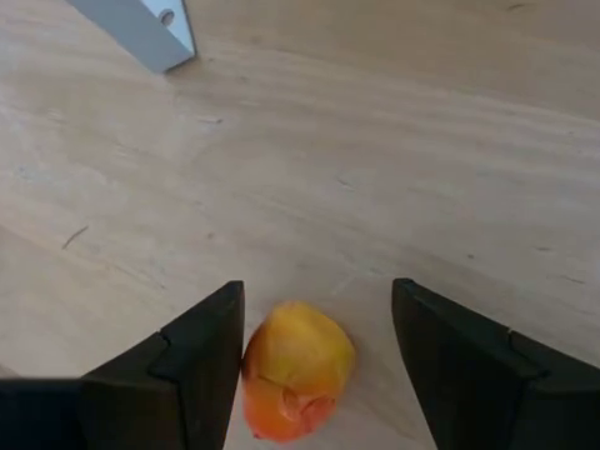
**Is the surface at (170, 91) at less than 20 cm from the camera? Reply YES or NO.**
YES.

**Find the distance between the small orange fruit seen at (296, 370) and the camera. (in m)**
0.098

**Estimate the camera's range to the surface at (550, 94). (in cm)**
10.8

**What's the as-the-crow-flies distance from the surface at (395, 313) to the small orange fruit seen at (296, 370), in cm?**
2.9

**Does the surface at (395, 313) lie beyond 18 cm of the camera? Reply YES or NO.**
NO.

